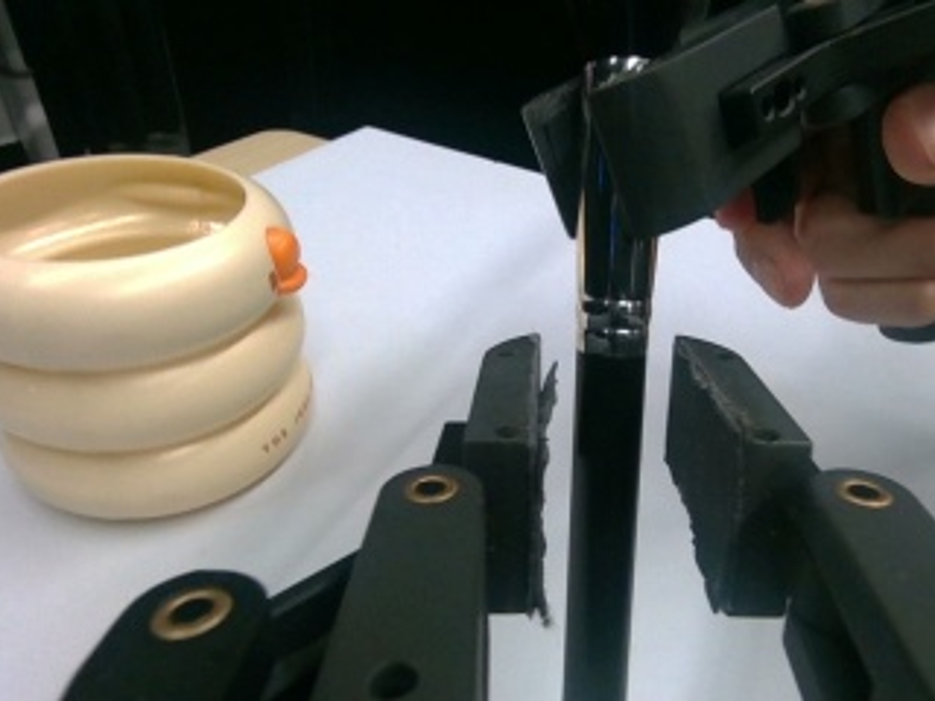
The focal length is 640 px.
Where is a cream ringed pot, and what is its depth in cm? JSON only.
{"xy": [121, 273], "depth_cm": 17.1}
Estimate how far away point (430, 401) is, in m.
0.290
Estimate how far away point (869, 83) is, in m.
0.107
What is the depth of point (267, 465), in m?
0.234
